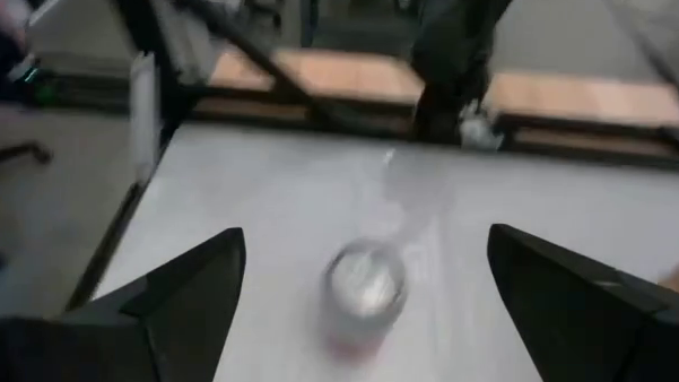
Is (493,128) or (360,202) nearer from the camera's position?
(360,202)

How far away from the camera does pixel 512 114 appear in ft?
1.771

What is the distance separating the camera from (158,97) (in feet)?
1.552

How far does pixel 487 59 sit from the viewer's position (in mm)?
405

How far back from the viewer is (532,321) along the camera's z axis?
3.43 inches

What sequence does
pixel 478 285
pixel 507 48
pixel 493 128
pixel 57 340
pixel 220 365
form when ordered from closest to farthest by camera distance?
pixel 57 340 < pixel 220 365 < pixel 478 285 < pixel 493 128 < pixel 507 48

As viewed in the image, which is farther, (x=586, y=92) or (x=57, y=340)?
(x=586, y=92)

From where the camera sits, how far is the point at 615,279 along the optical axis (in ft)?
0.251

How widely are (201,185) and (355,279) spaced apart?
0.286 metres

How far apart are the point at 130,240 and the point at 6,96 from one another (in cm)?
32.4

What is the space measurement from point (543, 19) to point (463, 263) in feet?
7.739

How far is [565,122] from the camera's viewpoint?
53.3cm

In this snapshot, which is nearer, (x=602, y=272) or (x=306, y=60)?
(x=602, y=272)

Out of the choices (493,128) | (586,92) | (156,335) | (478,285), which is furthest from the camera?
(586,92)

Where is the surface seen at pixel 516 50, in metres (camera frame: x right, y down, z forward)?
(0.952, -0.756, 1.980)

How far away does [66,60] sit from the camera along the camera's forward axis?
566mm

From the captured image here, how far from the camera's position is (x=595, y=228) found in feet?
1.466

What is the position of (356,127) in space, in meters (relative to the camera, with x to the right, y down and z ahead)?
(0.023, -0.087, 0.505)

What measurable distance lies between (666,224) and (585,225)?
0.099m

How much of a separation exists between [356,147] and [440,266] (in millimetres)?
196

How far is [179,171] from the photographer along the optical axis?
470 mm

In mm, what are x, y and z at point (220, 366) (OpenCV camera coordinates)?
(-109, 161, 335)

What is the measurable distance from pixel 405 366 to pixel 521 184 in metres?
0.282
